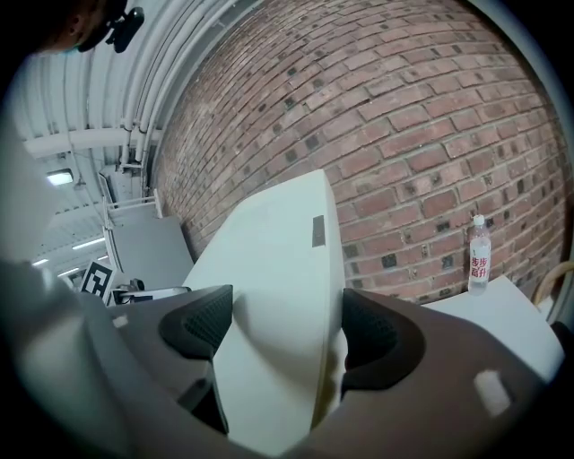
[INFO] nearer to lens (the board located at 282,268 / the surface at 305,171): The board located at 282,268
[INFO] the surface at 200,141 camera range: 65.9 cm
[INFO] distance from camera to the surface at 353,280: 40.2 cm
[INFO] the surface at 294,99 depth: 35.7 cm
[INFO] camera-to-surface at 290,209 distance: 13.6 cm
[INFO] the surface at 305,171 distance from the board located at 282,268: 37.2 cm
